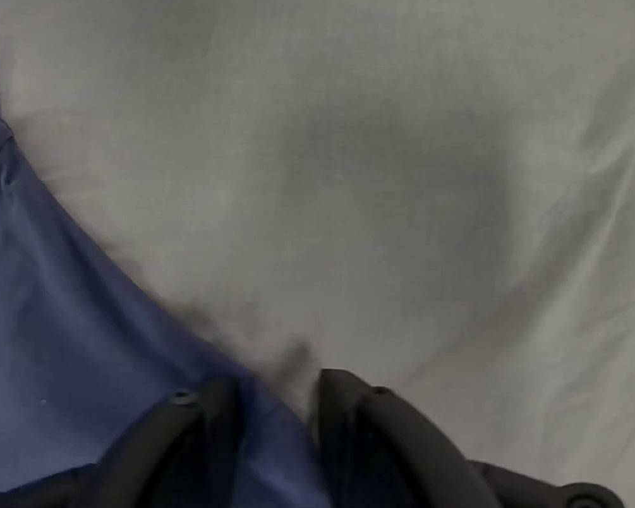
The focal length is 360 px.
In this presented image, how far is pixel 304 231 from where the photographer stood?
116mm

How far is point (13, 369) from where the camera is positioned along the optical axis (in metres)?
0.099

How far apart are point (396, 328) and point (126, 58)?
14.8cm

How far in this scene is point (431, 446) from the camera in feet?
0.223

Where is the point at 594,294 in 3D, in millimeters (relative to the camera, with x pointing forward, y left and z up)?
(120, -114, -19)

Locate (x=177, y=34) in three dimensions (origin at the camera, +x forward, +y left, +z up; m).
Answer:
(0.124, 0.058, 0.092)

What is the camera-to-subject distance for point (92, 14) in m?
0.122

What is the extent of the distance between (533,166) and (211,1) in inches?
6.10

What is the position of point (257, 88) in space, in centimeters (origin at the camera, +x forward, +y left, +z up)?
(12.2, 2.2, 6.1)

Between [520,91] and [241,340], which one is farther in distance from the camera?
[520,91]

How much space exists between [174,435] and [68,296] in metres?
0.069

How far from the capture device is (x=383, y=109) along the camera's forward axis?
4.94 inches

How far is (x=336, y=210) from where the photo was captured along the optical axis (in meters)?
0.118

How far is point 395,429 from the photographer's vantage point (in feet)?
0.246

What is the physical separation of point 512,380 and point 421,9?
0.159 meters

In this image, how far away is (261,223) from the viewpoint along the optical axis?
115 millimetres

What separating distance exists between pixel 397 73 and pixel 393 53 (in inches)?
0.42

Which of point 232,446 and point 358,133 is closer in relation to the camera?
point 232,446

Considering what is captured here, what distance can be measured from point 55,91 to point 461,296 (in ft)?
0.592

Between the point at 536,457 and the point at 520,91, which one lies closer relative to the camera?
the point at 536,457

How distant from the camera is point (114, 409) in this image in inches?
3.99
